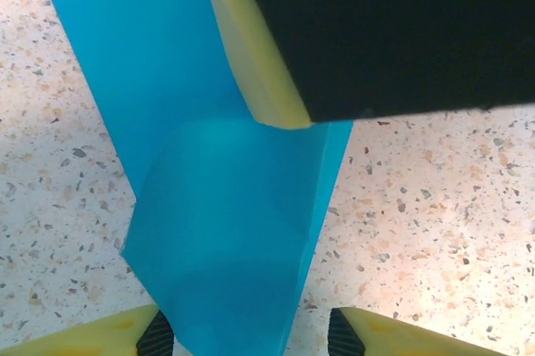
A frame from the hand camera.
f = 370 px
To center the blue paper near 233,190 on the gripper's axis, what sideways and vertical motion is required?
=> 5 mm left, 22 mm up.
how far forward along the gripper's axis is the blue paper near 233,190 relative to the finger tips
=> 32 mm forward.
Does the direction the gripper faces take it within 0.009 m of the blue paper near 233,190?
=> Nope
